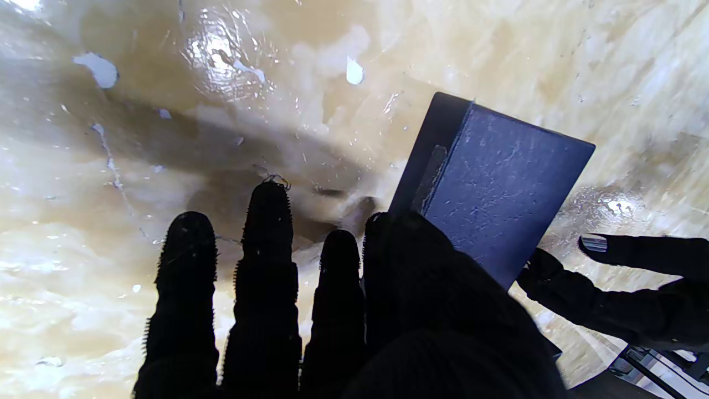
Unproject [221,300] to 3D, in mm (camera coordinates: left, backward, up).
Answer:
(64, -161, -55)

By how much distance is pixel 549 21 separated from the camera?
0.16m

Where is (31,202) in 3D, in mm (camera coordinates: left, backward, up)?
(111, -107, -2)

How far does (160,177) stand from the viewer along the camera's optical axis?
0.12 m

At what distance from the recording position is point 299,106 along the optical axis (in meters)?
0.13

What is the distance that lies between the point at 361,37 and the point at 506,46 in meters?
0.09

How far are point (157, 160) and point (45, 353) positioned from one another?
0.11 m

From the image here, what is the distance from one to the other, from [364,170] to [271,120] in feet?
0.18

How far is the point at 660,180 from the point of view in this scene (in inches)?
13.22

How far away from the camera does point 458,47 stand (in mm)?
149

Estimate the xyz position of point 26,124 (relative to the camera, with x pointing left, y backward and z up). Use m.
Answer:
(0.103, -0.097, 0.024)

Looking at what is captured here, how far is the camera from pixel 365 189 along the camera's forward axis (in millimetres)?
167

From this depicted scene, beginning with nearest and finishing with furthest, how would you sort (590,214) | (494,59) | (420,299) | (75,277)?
(420,299) → (75,277) → (494,59) → (590,214)

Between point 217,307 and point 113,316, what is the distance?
1.80 inches

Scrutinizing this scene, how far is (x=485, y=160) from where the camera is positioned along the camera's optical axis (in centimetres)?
14.5

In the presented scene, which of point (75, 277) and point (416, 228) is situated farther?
point (75, 277)

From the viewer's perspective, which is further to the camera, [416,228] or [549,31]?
[549,31]

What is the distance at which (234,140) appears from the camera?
12.6 centimetres

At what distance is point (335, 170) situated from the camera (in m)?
0.15

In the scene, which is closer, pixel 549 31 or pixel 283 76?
pixel 283 76

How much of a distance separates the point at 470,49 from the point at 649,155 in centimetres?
28.0

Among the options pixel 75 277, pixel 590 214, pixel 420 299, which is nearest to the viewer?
pixel 420 299

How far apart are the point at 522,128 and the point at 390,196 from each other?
2.92 inches
